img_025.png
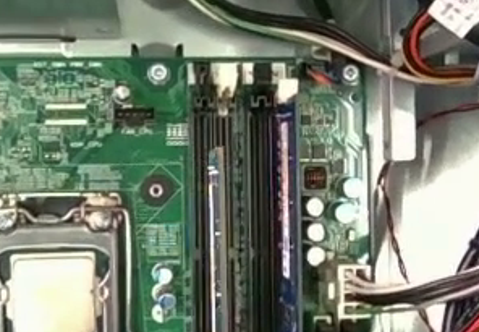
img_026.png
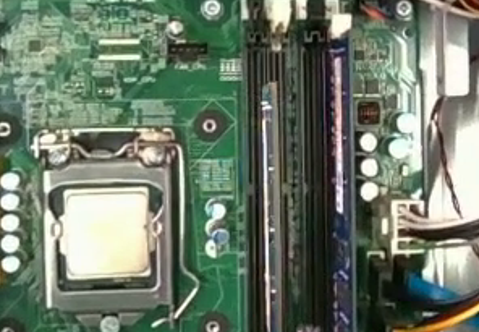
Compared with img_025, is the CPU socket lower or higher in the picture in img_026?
Higher.
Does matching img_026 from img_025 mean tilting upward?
No.
